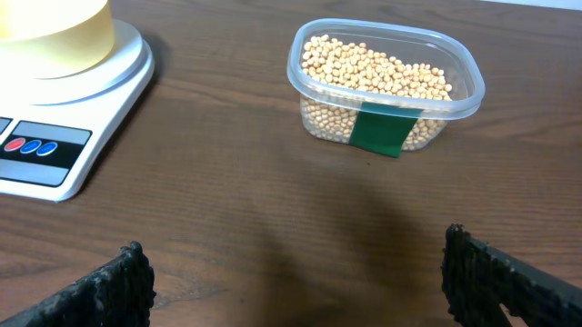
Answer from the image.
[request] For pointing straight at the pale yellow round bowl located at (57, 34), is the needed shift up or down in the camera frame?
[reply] Up
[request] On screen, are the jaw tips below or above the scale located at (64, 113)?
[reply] Below
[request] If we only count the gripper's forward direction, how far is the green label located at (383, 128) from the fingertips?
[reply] Around 0.166 m
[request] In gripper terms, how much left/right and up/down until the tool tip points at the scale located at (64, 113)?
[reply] Left: 0.202 m, then up: 0.003 m
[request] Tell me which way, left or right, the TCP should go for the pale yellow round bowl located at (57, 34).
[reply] Left
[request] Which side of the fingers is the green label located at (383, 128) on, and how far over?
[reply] Right: 0.079 m
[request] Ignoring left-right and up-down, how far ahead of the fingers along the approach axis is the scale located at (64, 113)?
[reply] Around 0.182 m
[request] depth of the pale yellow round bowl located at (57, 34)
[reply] Around 0.232 m
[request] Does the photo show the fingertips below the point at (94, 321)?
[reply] No
